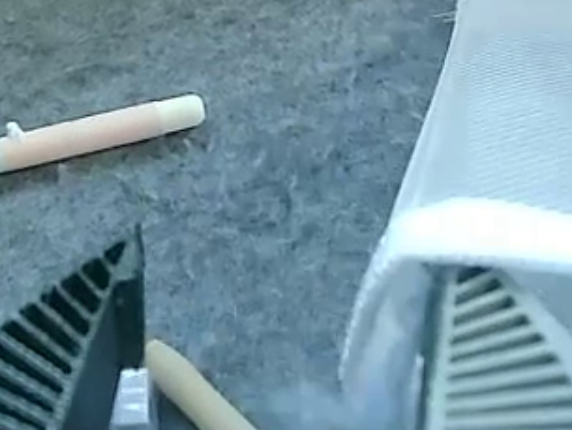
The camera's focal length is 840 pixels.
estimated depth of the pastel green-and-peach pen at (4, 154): 28 cm
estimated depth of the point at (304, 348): 25 cm
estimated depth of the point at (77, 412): 10 cm
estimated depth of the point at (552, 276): 12 cm
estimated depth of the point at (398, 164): 28 cm
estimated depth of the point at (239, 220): 27 cm
